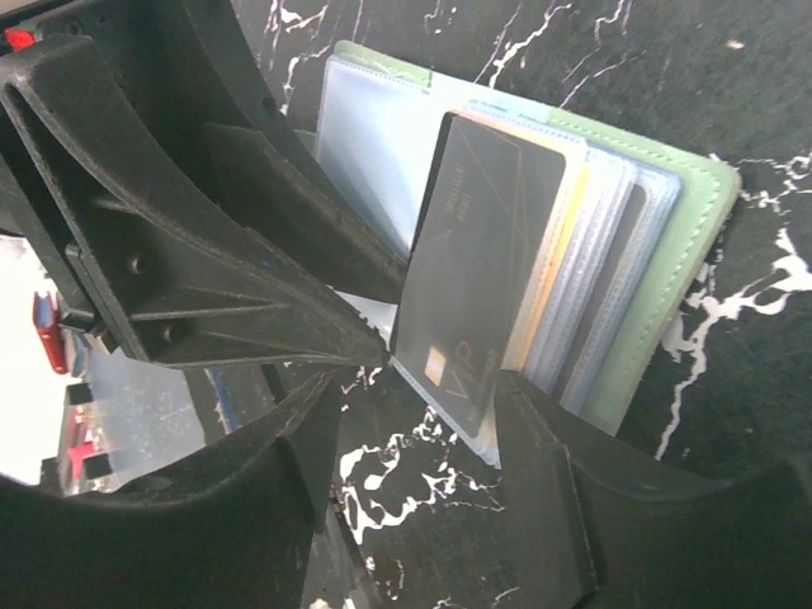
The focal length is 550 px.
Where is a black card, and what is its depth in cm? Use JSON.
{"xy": [496, 171], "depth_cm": 14.9}
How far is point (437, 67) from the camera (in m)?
0.19
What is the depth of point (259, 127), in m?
0.18
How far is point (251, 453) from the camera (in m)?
0.08
